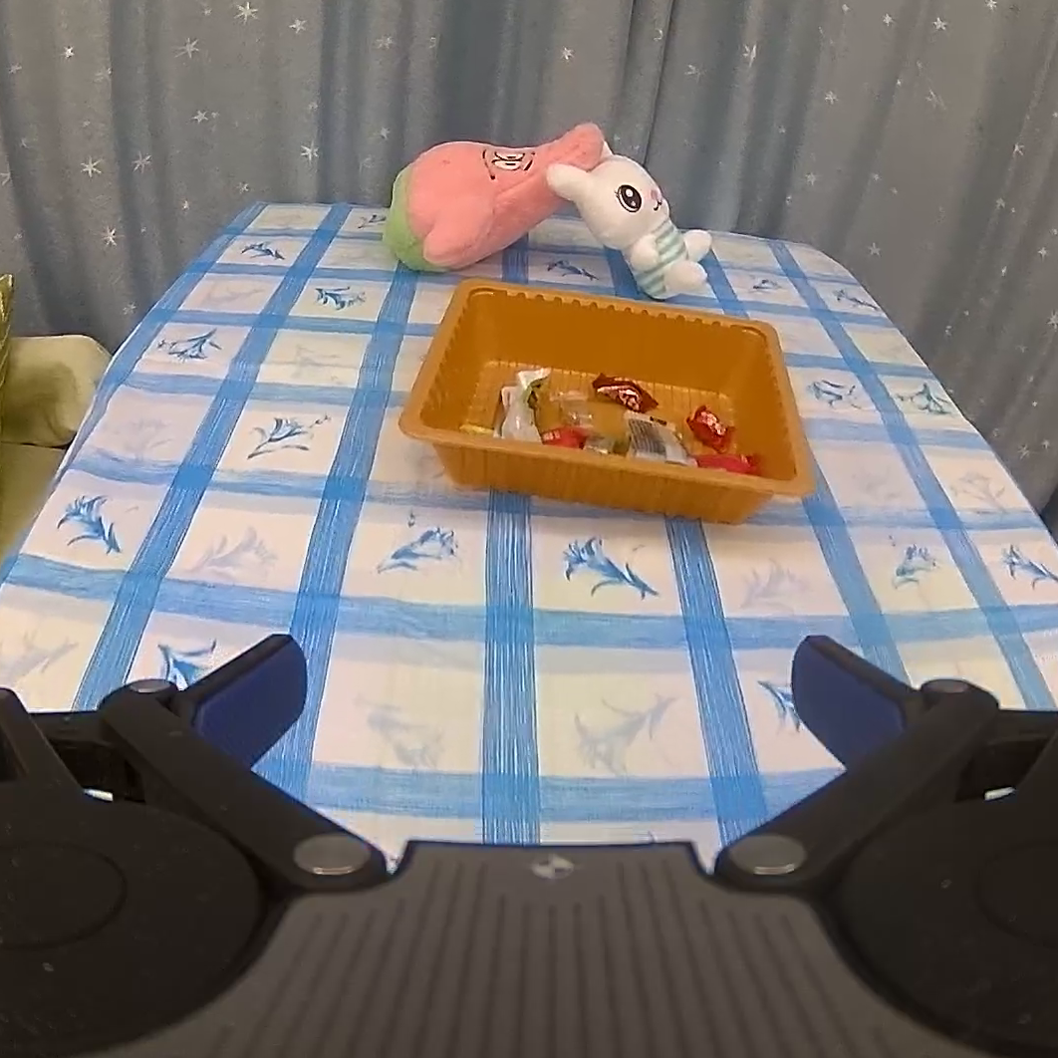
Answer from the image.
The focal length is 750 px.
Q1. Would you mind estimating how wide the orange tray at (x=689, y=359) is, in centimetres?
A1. 27.5 centimetres

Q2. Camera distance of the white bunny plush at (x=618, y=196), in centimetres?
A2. 70.6 centimetres

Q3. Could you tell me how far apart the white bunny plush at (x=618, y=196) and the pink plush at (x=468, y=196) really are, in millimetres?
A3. 149 millimetres

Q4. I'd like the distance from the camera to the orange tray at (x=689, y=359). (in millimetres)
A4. 629 millimetres

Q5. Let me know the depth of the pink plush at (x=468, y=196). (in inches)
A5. 28.0 inches

